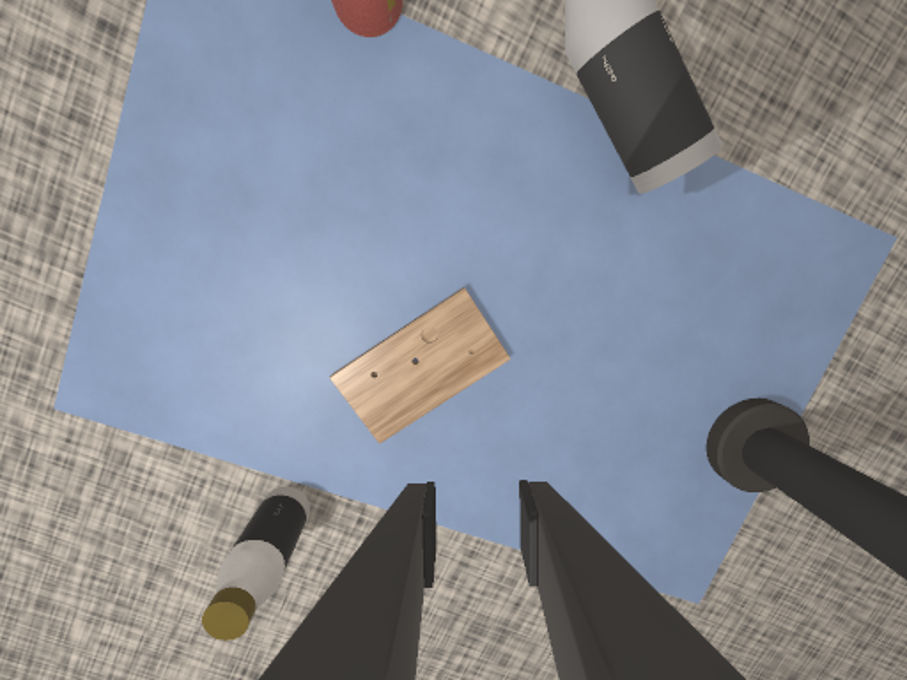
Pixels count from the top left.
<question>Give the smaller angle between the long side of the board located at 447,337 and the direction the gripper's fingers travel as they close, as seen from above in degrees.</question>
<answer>32</answer>
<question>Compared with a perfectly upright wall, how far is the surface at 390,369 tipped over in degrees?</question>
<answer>90</answer>
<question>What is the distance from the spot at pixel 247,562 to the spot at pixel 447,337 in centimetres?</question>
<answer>22.7</answer>
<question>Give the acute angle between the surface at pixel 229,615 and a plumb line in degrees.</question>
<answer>90</answer>
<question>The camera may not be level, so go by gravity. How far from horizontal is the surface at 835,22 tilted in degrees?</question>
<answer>0</answer>
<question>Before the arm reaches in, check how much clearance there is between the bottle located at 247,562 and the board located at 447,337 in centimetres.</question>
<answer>9.1</answer>
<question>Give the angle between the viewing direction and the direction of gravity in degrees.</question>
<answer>12</answer>
